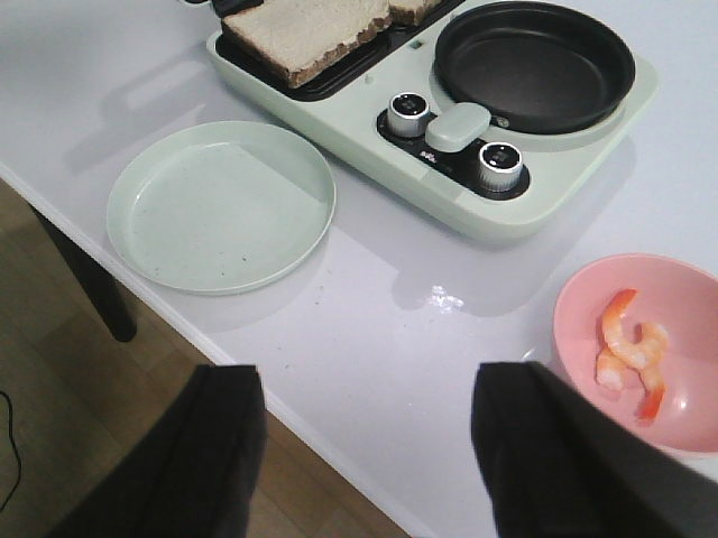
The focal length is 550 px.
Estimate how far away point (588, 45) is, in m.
0.50
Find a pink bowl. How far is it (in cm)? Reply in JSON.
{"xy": [677, 297], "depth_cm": 37.8}
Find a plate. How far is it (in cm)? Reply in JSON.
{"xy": [222, 206], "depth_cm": 47.3}
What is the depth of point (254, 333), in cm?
40.6
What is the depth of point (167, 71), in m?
0.59
